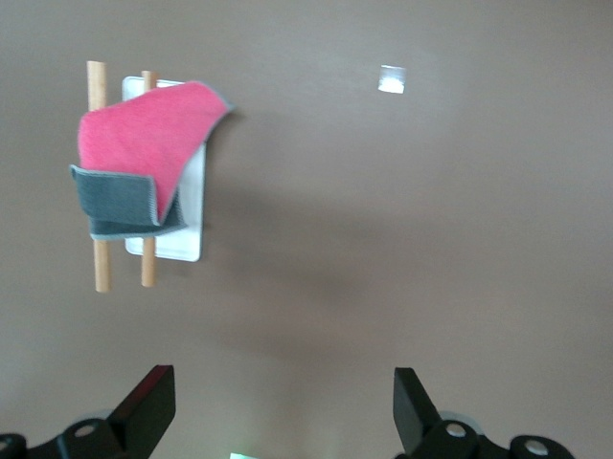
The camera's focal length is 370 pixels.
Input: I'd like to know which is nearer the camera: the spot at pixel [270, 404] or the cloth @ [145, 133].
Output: The cloth @ [145, 133].
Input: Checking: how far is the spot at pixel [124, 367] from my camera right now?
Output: About 602 mm.
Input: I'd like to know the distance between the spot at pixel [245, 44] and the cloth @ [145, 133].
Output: About 182 mm.
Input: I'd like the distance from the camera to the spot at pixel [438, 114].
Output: About 480 mm.
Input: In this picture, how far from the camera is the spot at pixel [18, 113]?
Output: About 500 mm.
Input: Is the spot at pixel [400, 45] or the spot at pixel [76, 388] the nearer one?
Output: The spot at pixel [400, 45].
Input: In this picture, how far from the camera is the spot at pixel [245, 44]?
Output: About 466 mm.
